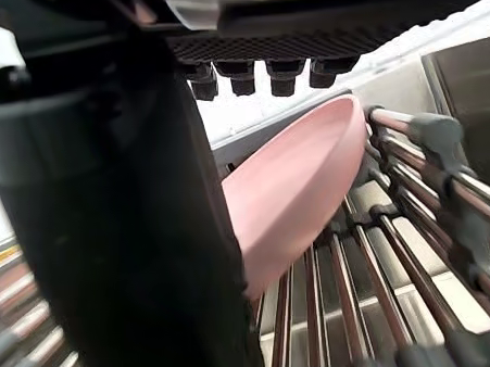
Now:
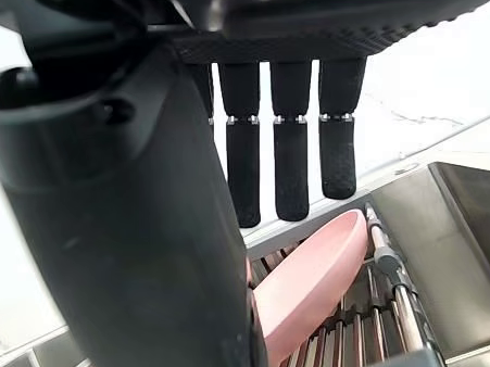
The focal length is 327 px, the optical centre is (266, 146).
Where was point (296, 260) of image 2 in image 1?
[254, 170]
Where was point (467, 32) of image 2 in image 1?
out of view
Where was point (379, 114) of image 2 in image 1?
hidden
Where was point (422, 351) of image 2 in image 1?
moved
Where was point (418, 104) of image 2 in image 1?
out of view
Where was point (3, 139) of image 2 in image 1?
on the gripper
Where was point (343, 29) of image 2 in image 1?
on the gripper
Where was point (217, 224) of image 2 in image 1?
on the gripper
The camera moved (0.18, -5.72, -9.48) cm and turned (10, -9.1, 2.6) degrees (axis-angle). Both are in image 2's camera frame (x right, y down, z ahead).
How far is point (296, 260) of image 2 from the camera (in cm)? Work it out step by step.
Same point in image 1: (254, 170)
Lens distortion: small
Corrected for the turn = (254, 170) rotated by (-10, 9.1, -2.6) degrees = (309, 229)
Parallax in y = 229 − 260 = -31 px
Pixels from centre = 229 − 146 = 83 px
Depth = (focal length × move down − pixels from centre × move ahead) ÷ parallax = (327 × (-5.72) − 83 × (-9.48)) ÷ (-31) = (-1870.44 − (-786.84)) ÷ (-31) = -1083.6 ÷ (-31) = 35.0 cm
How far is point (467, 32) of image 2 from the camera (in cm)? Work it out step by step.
Same point in image 1: out of view, so can't triangulate
Estimated depth ≈ 46.6 cm
